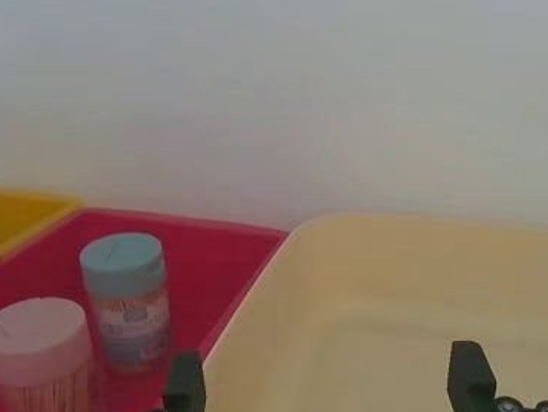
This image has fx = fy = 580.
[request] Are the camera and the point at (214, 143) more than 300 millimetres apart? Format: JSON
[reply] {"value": true}
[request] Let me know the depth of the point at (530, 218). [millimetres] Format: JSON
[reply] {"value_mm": 388}
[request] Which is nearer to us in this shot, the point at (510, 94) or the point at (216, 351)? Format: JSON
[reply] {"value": "point at (216, 351)"}
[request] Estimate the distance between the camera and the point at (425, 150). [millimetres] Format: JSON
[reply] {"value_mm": 396}
